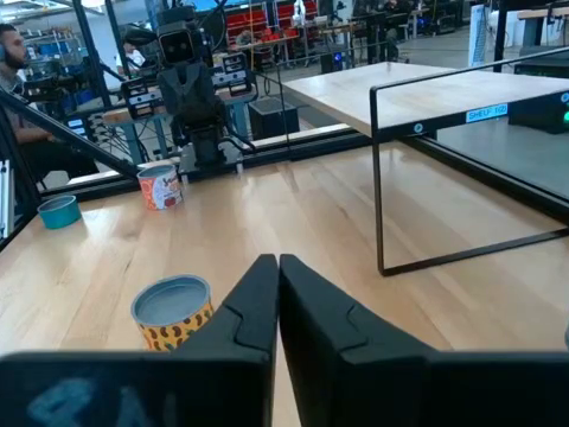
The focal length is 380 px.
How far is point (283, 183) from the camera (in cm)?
64.5
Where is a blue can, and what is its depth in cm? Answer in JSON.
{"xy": [58, 209], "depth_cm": 63.8}
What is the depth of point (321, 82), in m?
0.605
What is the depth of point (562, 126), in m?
2.943
